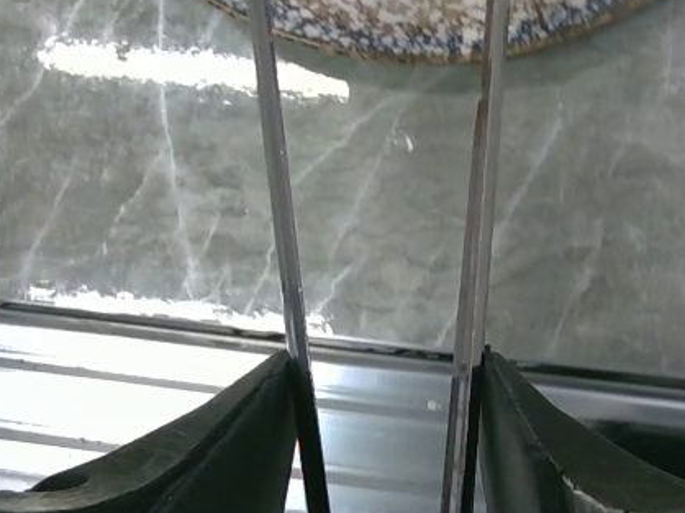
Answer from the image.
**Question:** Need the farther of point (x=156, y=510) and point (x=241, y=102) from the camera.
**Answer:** point (x=241, y=102)

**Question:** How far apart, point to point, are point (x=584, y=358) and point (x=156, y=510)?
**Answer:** 19.2 cm

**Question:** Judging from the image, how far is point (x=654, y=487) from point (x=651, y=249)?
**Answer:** 17.3 cm

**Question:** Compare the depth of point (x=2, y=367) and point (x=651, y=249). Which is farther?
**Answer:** point (x=2, y=367)

